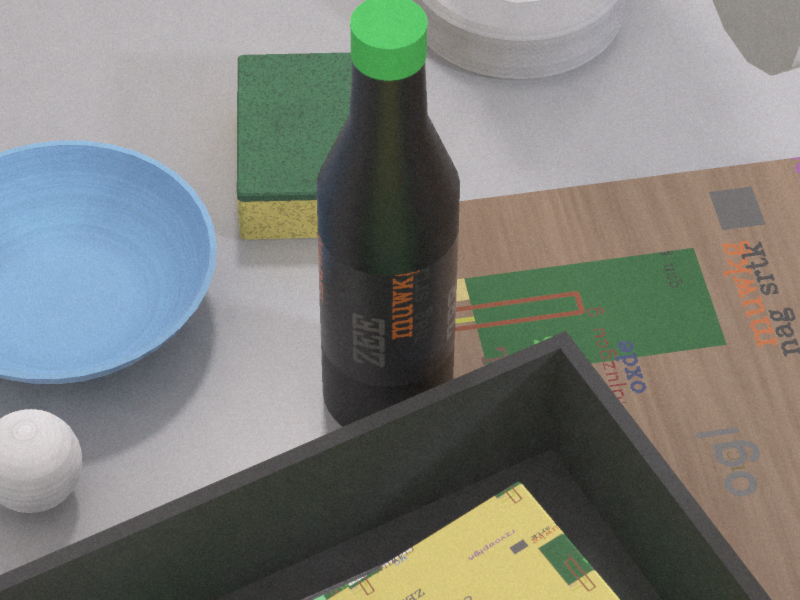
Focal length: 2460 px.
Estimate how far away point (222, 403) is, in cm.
112.7
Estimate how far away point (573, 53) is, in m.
1.25
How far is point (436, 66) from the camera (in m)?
1.27
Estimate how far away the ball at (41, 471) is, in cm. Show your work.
Real span ≈ 4.4 cm
Endpoints: (41, 410), (41, 511)
Span in pixels = 511 - 410 = 101 px
Depth = focal length · real span / span in pixels = 2460 · 4.4 / 101 = 107.2 cm
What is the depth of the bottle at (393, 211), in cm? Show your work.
Real span ≈ 5.9 cm
Endpoints: (317, 214), (458, 210)
Span in pixels = √((458 - 317)² + (214 - 210)²) = 141 px
Depth = focal length · real span / span in pixels = 2460 · 5.9 / 141 = 102.9 cm
